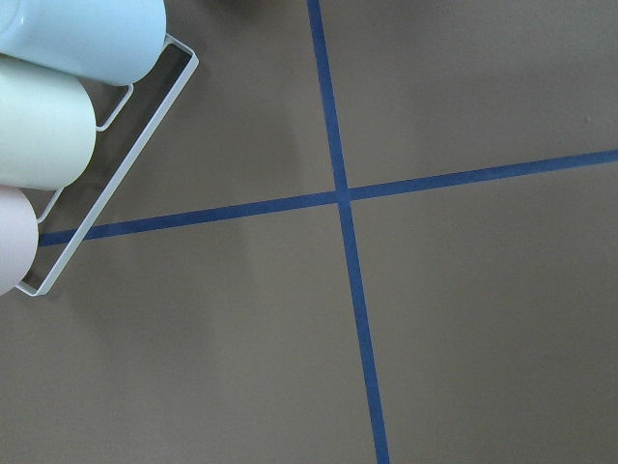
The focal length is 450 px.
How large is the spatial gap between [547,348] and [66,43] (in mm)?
384

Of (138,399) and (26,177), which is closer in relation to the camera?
(26,177)

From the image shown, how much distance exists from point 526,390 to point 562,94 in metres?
0.24

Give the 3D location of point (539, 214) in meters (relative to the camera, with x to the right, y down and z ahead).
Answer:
(0.183, -0.016, 0.358)

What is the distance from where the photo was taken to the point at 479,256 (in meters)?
0.36

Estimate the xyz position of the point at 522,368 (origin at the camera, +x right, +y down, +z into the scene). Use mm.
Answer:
(167, 105, 352)

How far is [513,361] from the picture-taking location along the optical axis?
1.155 feet

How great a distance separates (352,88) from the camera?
361 mm

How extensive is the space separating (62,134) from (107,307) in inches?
6.06

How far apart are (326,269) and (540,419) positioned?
0.20 metres

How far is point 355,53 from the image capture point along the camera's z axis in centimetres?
36.3

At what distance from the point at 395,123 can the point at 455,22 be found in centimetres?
9.7

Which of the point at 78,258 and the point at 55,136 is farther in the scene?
the point at 78,258

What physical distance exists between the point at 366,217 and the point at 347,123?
0.252 feet

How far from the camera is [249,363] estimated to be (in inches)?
13.81

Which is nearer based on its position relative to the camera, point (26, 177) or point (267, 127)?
point (26, 177)

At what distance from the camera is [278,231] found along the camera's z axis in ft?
1.17

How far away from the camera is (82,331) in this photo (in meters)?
0.35

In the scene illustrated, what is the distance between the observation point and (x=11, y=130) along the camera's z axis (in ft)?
0.74

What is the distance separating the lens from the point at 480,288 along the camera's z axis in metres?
0.35

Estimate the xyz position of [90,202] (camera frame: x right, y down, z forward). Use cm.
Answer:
(-17.2, -2.5, 35.4)
